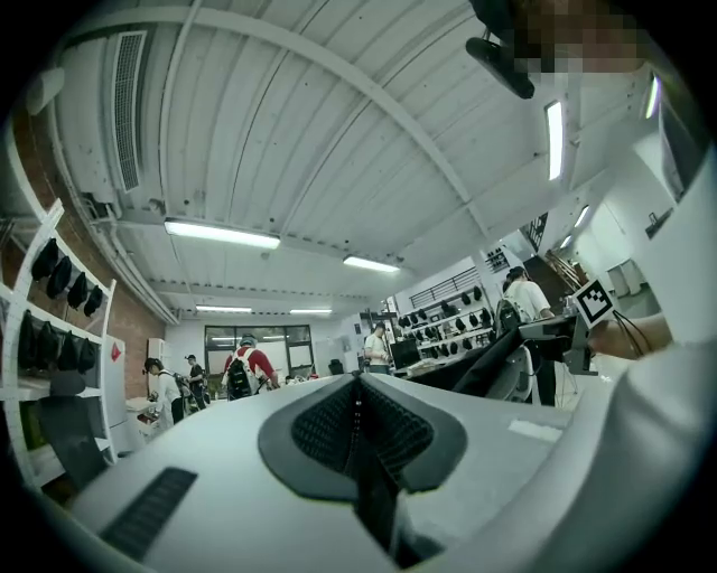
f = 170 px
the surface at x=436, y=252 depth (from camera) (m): 3.6
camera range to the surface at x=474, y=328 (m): 2.8
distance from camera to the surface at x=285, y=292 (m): 4.0
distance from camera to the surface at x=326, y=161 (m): 1.4
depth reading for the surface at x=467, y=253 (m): 3.4
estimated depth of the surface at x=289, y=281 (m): 3.6
